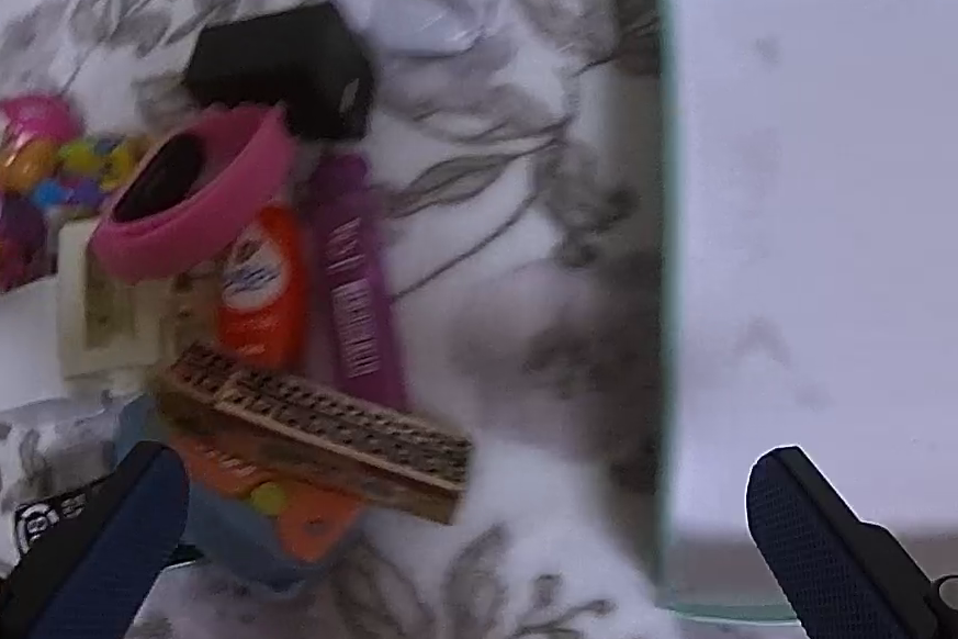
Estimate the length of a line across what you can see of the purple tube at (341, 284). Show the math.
True size ~ 2.0 cm
Opposite edges: (318, 288), (384, 278)
Size in the image = sqrt((384 - 318)**2 + (288 - 278)**2) = 67 px
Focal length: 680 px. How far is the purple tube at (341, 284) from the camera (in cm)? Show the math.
Depth = focal length * true size / size in the image = 680 * 2.0 / 67 = 20.3 cm
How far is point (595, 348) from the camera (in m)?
0.179
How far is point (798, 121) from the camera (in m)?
0.188
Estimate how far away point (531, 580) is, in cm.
16.0
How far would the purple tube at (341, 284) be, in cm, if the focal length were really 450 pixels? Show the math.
Depth = focal length * true size / size in the image = 450 * 2.0 / 67 = 13.4 cm
